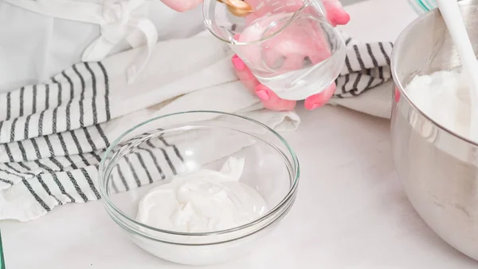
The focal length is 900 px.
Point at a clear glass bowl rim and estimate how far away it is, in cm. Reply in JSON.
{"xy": [209, 233], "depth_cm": 73.7}
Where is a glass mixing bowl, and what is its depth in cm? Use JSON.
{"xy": [191, 154], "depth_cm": 88.8}
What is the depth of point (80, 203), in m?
0.86
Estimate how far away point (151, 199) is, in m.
0.82
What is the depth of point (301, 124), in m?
0.95
